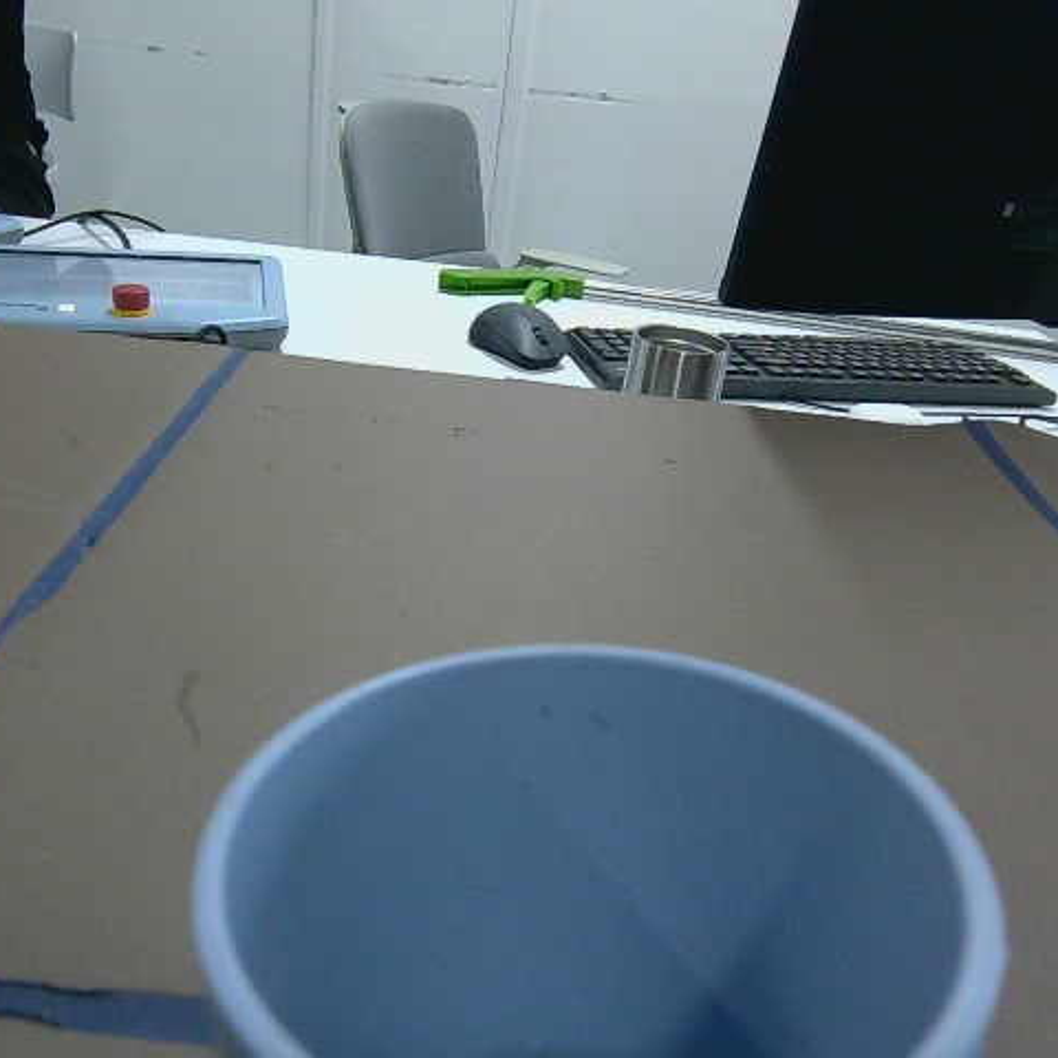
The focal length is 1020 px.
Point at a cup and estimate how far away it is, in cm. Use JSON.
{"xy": [525, 849], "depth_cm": 15.9}
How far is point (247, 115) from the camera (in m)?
2.33
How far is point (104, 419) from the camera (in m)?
0.46
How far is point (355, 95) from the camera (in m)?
2.31
